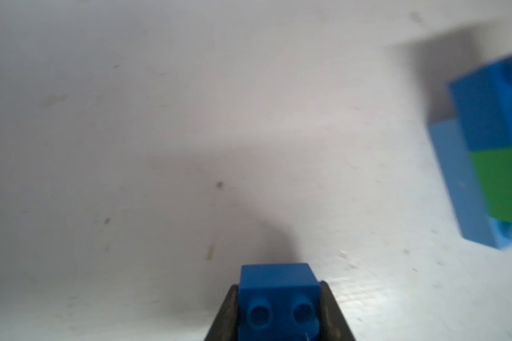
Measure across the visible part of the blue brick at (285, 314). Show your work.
True span: about 2.9 cm
Opposite edges: (239, 314), (318, 314)
Span in pixels = 318 - 239 = 79 px
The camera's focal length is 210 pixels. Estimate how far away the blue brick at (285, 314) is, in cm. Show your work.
Depth = focal length * true span / span in pixels = 210 * 2.9 / 79 = 7.7 cm
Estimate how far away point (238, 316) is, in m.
0.078
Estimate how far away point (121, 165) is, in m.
0.105
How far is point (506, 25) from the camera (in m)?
0.118
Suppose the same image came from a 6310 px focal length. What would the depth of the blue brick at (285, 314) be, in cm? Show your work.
Depth = focal length * true span / span in pixels = 6310 * 2.9 / 79 = 231.6 cm
